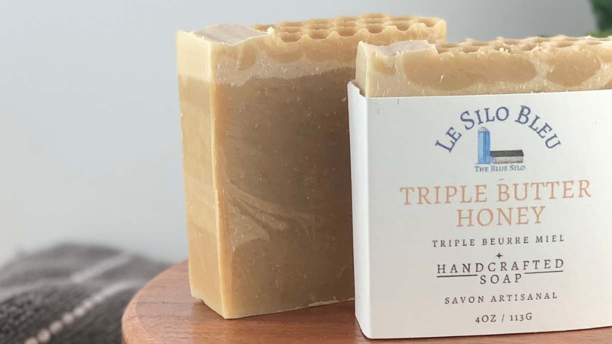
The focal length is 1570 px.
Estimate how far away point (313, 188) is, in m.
0.472
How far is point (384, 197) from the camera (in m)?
0.443
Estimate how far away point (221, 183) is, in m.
0.459
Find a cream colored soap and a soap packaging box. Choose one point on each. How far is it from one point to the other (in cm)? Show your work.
Cream colored soap: at (273, 158), depth ≈ 46.4 cm
Soap packaging box: at (491, 213), depth ≈ 44.9 cm
Gap in the image plane ≈ 6.5 cm
Depth gap = 46.4 − 44.9 = 1.5 cm
Straight-line distance = √(gap in the image plane² + depth gap²) = √(6.5² + 1.5²) = 6.7 cm
